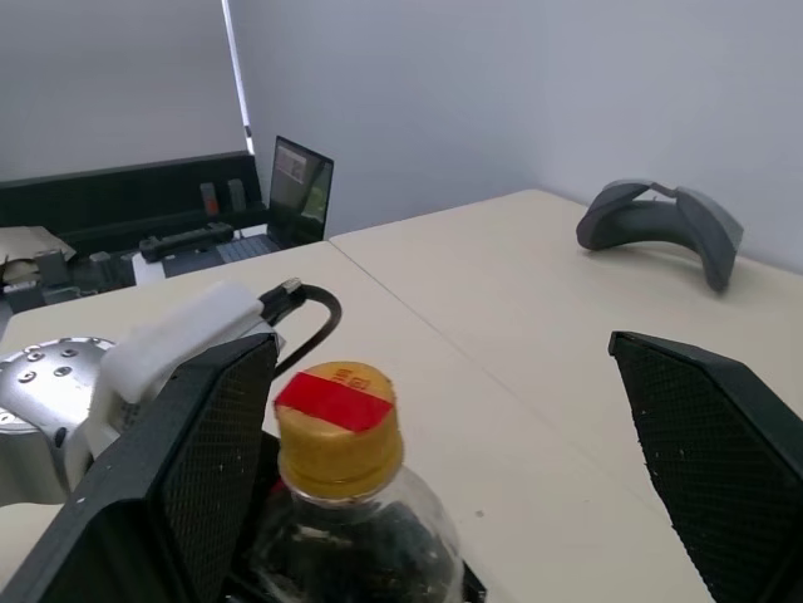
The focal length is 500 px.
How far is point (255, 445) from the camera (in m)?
0.09
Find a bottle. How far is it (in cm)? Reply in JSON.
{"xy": [355, 530], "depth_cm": 12.0}
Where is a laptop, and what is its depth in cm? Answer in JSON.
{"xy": [303, 170], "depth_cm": 88.0}
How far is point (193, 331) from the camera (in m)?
0.12
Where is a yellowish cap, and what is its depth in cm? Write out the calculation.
Location: (335, 408)
Edge pixels: (334, 362), (343, 496)
Span in pixels = sqrt((343 - 334)**2 + (496 - 362)**2) = 134 px
Real span ~ 3.2 cm
Depth = focal length * real span / span in pixels = 500 * 3.2 / 134 = 11.9 cm
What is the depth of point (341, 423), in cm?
11.0
